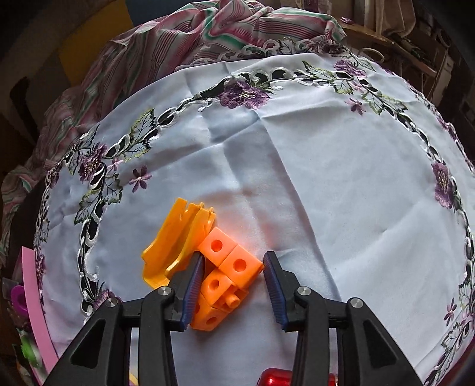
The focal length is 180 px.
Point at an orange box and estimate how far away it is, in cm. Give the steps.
Pixel: (241, 267)
Edge pixels: (230, 279), (252, 255)
Size in the image = √((252 − 230)² + (279 − 255)²) = 33 px
Real size ≈ 1.9 cm
Depth = focal length × real size / size in the image = 180 × 1.9 / 33 = 10.4 cm
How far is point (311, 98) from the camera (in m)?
0.172
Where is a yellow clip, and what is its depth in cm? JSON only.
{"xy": [185, 228], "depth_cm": 12.7}
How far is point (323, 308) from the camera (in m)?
0.064
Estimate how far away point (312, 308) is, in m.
0.065
